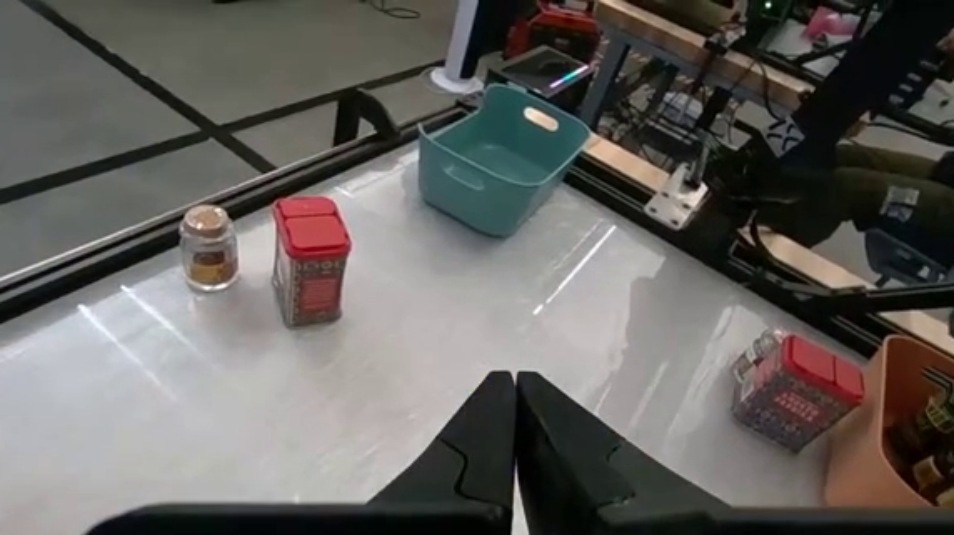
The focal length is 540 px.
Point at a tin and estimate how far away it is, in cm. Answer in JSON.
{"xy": [311, 259], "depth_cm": 38.4}
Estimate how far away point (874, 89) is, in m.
0.49
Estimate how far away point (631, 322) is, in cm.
53.9
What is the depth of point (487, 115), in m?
0.67
